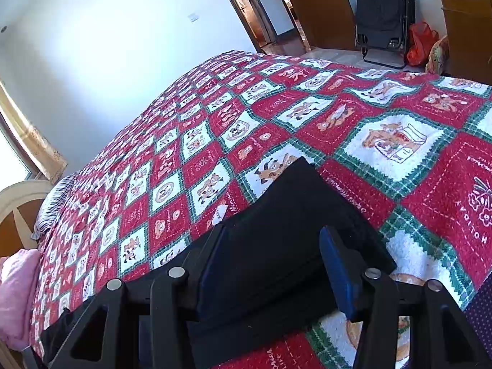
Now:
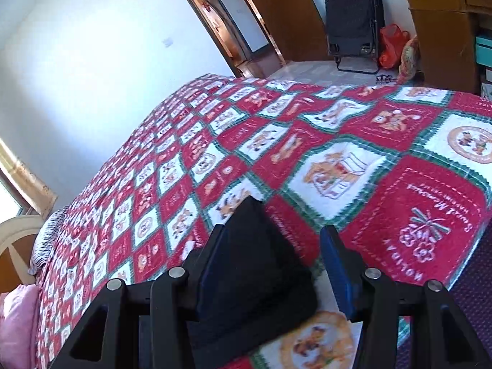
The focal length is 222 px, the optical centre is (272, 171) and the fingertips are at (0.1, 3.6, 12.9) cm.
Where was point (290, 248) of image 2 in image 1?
[355, 210]
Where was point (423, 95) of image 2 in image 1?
[466, 86]
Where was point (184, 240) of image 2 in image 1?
[213, 205]
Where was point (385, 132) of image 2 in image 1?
[438, 110]
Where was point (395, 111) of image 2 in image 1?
[443, 95]
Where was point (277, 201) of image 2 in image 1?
[332, 165]
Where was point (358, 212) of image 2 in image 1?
[423, 177]
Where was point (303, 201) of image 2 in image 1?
[365, 164]
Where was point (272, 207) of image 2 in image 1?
[326, 170]
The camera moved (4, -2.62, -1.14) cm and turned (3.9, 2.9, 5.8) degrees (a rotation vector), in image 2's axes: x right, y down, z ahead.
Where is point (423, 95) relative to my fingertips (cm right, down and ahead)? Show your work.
Match in image 1: (466, 86)
Lens distortion: too large to triangulate
Depth by eye ≈ 21.5 cm
Right of the camera ≈ 18.5 cm
Down from the camera ≈ -9.3 cm
From the fingertips = (right, down, depth) - fingertips = (18.5, -9.3, 21.5) - (0.1, 3.6, 12.9) = (18.4, -12.9, 8.6) cm
Between the fingers? no
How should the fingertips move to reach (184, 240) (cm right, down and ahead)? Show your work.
Match in image 1: (213, 205)
Lens distortion: too large to triangulate
Depth by eye ≈ 28.9 cm
Right of the camera ≈ -12.7 cm
Down from the camera ≈ 10.0 cm
From the fingertips = (right, down, depth) - fingertips = (-12.7, 10.0, 28.9) - (0.1, 3.6, 12.9) = (-12.8, 6.4, 16.0) cm
Between the fingers? no
